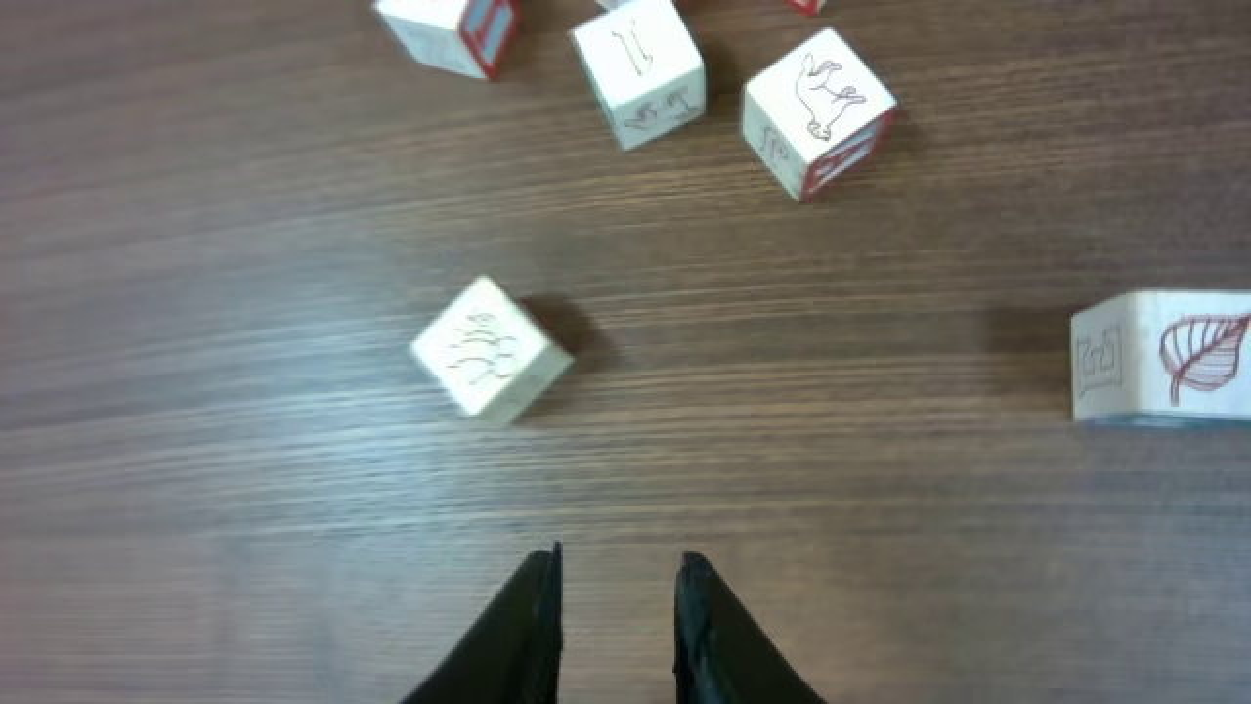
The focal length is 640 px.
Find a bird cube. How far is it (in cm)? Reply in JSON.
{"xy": [818, 104], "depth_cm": 18.0}
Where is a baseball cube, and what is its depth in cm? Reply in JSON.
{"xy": [636, 45], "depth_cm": 19.3}
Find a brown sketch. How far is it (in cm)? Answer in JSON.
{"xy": [1201, 341], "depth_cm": 15.4}
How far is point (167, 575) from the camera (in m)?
0.221
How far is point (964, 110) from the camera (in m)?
0.203
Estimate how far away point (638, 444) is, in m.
0.202
